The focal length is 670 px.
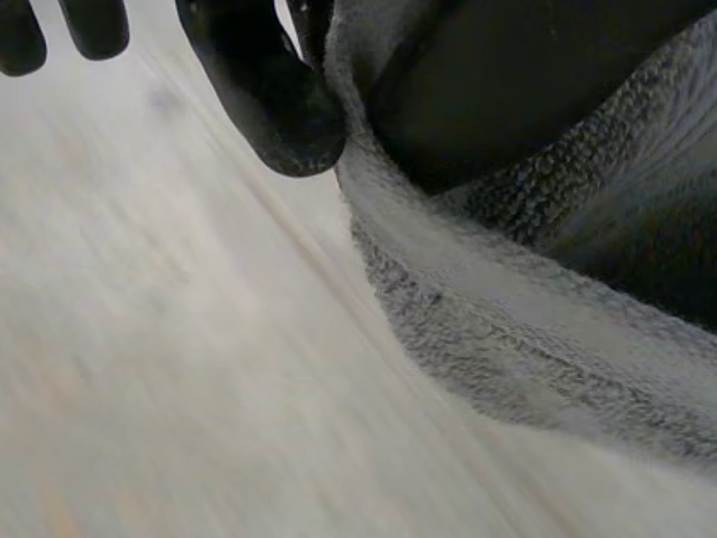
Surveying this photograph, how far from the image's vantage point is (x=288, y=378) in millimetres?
668

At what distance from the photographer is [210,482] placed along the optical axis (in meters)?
0.61

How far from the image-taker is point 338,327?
2.284 feet

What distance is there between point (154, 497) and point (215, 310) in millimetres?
198

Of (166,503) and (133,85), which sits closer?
(166,503)

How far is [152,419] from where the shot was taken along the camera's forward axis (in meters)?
0.65

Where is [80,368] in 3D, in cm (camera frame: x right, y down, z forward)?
(-29.0, 10.4, 67.9)

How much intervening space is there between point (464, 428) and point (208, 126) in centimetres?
49.1

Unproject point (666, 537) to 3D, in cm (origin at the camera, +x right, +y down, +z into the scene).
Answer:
(25.6, 22.4, 58.6)

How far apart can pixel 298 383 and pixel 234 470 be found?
0.10 metres

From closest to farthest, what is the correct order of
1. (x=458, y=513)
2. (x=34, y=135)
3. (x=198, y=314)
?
(x=458, y=513) < (x=198, y=314) < (x=34, y=135)

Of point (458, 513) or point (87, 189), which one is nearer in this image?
point (458, 513)

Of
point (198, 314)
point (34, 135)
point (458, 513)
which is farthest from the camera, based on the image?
point (34, 135)

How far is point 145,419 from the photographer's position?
64.8 centimetres

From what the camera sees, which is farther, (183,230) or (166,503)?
(183,230)

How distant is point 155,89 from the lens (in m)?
0.89

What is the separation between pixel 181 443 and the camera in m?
0.64

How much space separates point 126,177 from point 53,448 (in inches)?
13.36

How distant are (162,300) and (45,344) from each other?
0.13 metres

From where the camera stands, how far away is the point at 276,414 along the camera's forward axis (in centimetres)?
64.8

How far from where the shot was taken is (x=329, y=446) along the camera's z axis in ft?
2.06

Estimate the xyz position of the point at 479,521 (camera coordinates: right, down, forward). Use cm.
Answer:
(10.3, 21.8, 59.2)

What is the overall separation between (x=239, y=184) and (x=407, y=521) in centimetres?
42.6
